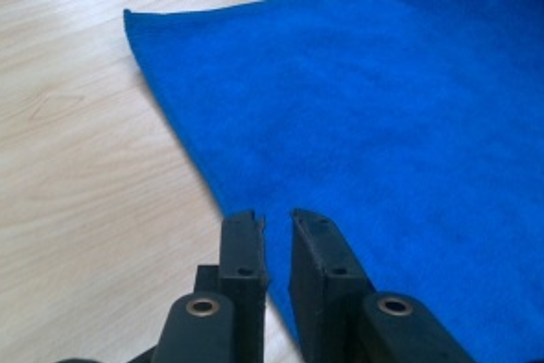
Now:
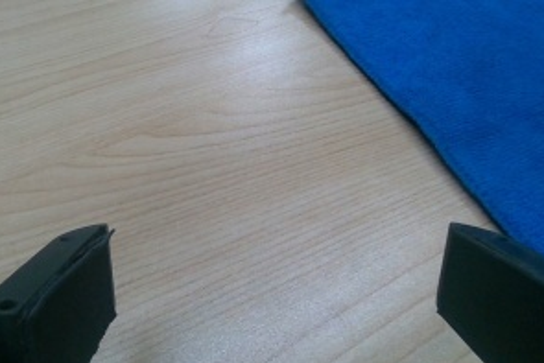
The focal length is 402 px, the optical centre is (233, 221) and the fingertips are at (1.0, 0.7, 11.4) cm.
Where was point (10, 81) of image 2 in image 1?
out of view
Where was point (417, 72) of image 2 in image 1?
[222, 134]
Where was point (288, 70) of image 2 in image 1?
[107, 145]
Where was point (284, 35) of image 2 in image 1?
[106, 109]
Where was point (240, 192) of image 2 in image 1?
[53, 277]
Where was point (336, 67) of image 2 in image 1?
[153, 135]
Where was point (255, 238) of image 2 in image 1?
[64, 320]
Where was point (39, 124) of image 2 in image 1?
out of view
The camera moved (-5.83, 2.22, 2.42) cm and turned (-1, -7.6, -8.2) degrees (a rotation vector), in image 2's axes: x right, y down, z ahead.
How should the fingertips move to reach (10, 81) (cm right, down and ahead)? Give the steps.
Same point in image 1: out of view, so can't triangulate
Depth ≈ 18.4 cm
Right of the camera = (x - centre x) · depth / focal length = (10 - 233) · 18.4 / 402 = -10.2 cm
Down from the camera = (y - centre y) · depth / focal length = (81 - 221) · 18.4 / 402 = -6.4 cm
From the fingertips = (right, down, depth) - fingertips = (-10.2, -6.4, 18.4) - (1.0, 0.7, 11.4) = (-11.2, -7.1, 7.0) cm
Would the fingertips close on that exact spot? no
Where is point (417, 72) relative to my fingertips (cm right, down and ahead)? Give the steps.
Same point in image 1: (222, 134)
Lens distortion: small
With the camera's turn undone = (222, 134) rotated by (1, 7.6, 8.2) degrees = (289, 129)
Parallax in x = 289 - 417 = -128 px
Pixels from centre = 289 - 233 = 56 px
Depth = (focal length · move right - pixels from centre · move ahead) / parallax = (402 · (-5.83) - 56 · 2.42) / (-128) = (-2343.66 - 135.52) / (-128) = -2479.18 / (-128) = 19.4 cm
Right of the camera = (x - centre x) · depth / focal length = (417 - 233) · 19.4 / 402 = 8.9 cm
Down from the camera = (y - centre y) · depth / focal length = (72 - 221) · 19.4 / 402 = -7.2 cm
From the fingertips = (right, down, depth) - fingertips = (8.9, -7.2, 19.4) - (1.0, 0.7, 11.4) = (7.9, -7.9, 8.0) cm
Would the fingertips close on that exact spot? no
